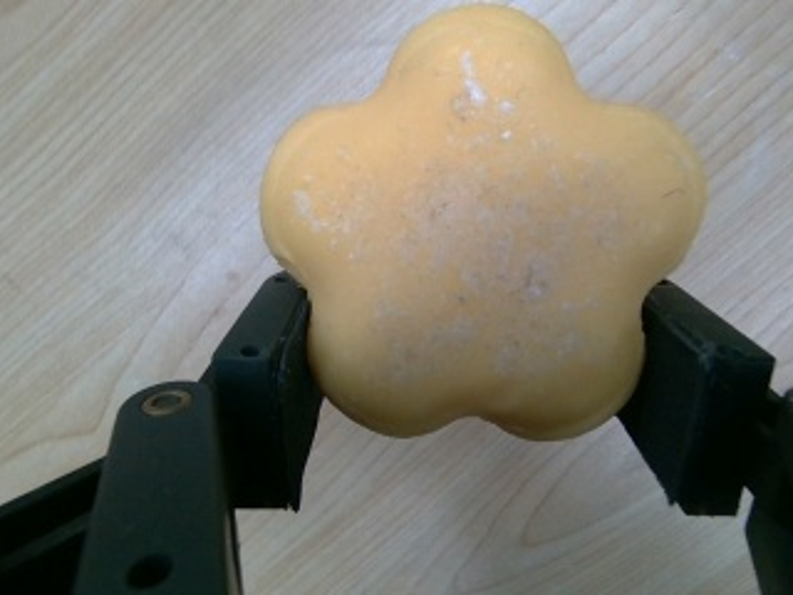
Question: Is the breadth of the flower-shaped soap smaller than 10 centimetres?
Answer: Yes

Question: What's the depth to the flower-shaped soap (centimetres)? Digits only.
Answer: 7.5

